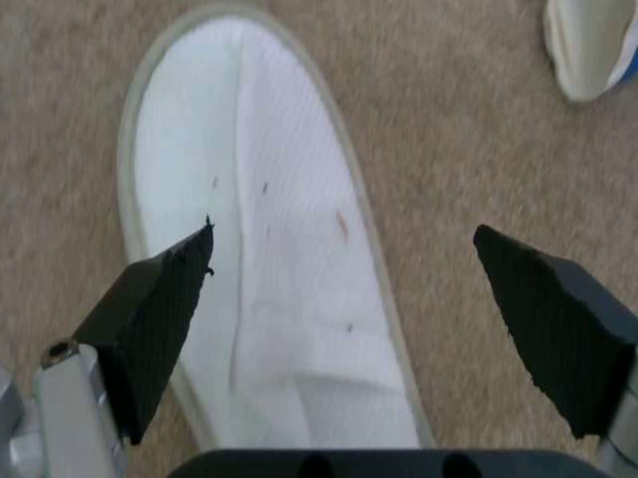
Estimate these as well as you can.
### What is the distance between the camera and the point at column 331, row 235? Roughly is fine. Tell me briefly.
18 cm, roughly.

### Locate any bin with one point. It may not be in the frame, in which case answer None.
None

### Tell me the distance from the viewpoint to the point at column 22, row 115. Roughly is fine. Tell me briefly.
The point at column 22, row 115 sits about 16 cm away.

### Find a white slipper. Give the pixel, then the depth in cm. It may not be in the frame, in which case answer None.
column 280, row 253, 17 cm

